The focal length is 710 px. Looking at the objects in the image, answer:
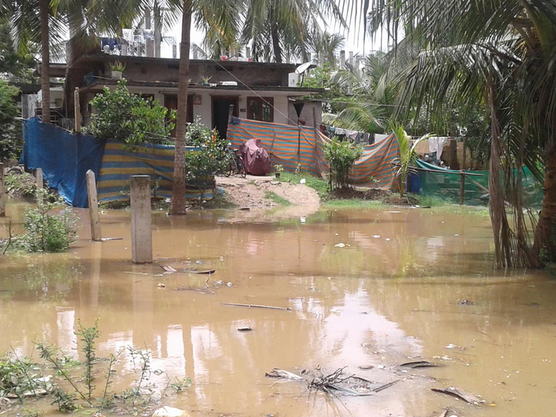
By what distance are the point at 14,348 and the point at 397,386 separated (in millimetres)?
3305

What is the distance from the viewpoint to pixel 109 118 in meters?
17.6

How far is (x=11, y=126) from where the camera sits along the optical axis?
80.6 ft

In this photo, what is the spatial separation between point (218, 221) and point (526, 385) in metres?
11.3

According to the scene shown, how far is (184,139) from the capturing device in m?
17.1

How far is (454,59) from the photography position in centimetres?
1006

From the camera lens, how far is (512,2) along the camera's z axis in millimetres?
8808

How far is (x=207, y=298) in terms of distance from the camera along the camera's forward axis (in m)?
8.23

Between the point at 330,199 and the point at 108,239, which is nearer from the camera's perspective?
the point at 108,239

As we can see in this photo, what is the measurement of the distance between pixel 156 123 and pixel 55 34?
26.5ft

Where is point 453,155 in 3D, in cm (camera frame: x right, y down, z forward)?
(564, -169, 2281)

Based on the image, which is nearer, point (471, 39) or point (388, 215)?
point (471, 39)

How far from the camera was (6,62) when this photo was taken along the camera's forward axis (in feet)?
108

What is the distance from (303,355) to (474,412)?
1.73 meters

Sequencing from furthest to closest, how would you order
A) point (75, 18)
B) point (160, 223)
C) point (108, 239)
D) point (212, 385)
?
point (75, 18) → point (160, 223) → point (108, 239) → point (212, 385)

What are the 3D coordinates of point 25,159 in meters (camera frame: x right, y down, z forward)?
(-8.16, -1.57, 22.89)

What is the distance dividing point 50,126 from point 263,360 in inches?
633

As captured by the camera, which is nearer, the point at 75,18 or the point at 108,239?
the point at 108,239

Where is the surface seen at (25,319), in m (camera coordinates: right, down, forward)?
(-2.58, 1.13, 7.21)

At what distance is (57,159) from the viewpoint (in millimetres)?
19799

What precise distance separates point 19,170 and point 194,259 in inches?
591

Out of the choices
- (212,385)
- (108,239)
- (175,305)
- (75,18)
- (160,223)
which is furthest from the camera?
(75,18)

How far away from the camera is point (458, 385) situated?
546 centimetres
